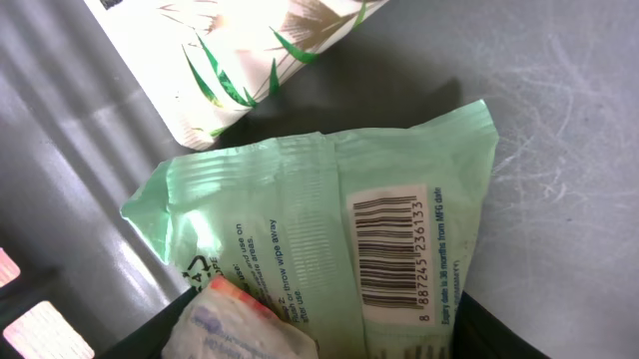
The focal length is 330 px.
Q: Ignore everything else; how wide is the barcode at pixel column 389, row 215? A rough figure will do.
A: 14 mm
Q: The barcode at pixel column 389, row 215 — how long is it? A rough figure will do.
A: 27 mm
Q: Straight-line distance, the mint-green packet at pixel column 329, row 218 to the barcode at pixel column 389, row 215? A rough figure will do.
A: 12 mm
